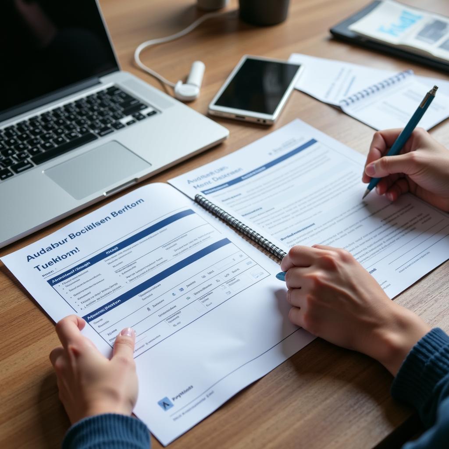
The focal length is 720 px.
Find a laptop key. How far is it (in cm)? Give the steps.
Location: (63, 148)
Opposite edges: (33, 161), (95, 135)
Size in pixels = √((95 − 33)² + (161 − 135)²) = 67 px
True size ≈ 7.6 cm
Distance = focal length × true size ÷ size in pixels = 720 × 7.6 ÷ 67 = 81.7 cm
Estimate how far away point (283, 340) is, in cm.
64.5
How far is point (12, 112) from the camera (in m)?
0.845
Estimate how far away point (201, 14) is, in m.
1.124
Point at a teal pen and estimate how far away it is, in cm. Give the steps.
Location: (406, 132)
Opposite edges: (361, 199), (436, 87)
Size in pixels = √((436 − 361)² + (199 − 87)²) = 135 px
True size ≈ 14.5 cm
Distance = focal length × true size ÷ size in pixels = 720 × 14.5 ÷ 135 = 77.3 cm
